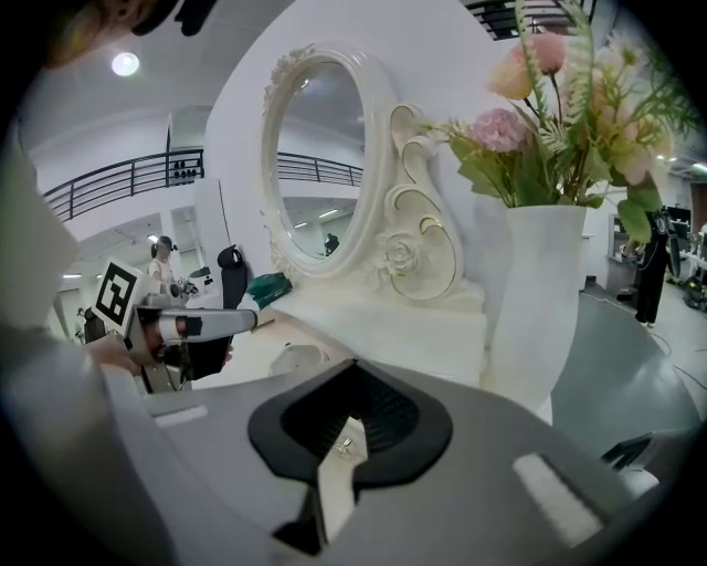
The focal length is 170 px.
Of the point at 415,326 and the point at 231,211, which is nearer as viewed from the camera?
the point at 415,326

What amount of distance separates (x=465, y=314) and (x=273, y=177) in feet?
2.289

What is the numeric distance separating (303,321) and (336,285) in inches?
4.69

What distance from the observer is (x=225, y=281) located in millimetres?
1197

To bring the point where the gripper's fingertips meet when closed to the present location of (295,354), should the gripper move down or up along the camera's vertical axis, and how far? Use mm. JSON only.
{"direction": "down", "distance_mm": 84}

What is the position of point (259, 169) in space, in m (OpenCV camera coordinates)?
(-0.358, -0.401, 0.495)

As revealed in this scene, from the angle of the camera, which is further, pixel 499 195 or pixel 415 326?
pixel 415 326

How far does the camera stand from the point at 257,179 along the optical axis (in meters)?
0.516

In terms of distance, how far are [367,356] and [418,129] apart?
0.325 metres

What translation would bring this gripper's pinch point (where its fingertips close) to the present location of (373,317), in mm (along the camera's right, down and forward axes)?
(38, 16, 180)

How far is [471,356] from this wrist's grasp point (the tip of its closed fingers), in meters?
0.149

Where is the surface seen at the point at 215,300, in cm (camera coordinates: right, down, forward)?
(-133.0, 20.4, 129.3)

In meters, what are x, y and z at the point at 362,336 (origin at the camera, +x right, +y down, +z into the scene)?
(0.010, 0.087, 0.242)

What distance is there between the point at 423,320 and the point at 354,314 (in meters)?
0.130

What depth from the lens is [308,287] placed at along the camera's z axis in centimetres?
51.0

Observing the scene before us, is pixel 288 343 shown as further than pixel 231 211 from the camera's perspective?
No

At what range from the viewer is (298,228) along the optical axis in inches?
20.67

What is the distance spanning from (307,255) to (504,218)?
1.554 feet

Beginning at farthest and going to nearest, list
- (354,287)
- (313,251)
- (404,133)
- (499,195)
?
(313,251)
(354,287)
(404,133)
(499,195)

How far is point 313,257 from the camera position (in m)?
0.485

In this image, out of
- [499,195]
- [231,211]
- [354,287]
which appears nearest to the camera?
[499,195]

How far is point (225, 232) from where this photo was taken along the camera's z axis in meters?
1.369

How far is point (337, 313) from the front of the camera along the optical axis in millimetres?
331

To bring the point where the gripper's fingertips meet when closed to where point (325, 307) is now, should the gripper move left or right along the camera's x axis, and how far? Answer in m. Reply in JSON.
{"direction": "left", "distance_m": 0.064}

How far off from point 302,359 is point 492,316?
330 millimetres

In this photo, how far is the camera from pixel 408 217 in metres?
0.244

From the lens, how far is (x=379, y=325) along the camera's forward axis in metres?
0.260
